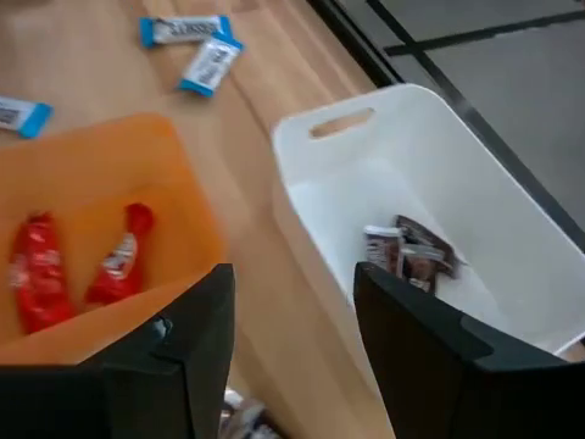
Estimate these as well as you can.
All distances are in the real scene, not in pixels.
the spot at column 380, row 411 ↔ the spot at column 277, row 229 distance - 144 mm
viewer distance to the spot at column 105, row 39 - 388 mm
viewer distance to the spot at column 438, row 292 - 302 mm
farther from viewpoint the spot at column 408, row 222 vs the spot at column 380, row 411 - the spot at column 408, row 222
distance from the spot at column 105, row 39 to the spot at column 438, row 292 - 391 mm
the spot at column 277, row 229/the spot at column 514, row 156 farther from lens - the spot at column 514, row 156
